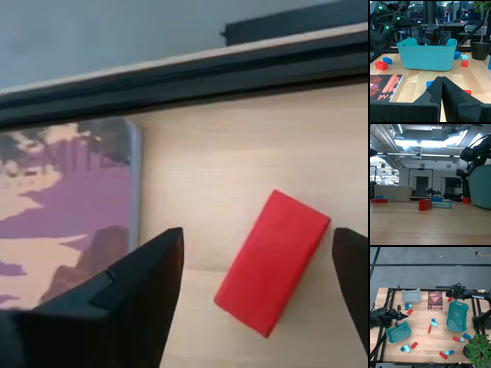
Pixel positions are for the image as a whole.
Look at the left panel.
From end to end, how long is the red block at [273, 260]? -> Approx. 5.9 cm
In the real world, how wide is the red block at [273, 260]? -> Approx. 2.9 cm
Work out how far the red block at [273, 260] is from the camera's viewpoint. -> Approx. 14.5 cm
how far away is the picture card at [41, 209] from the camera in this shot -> Approx. 21.1 cm
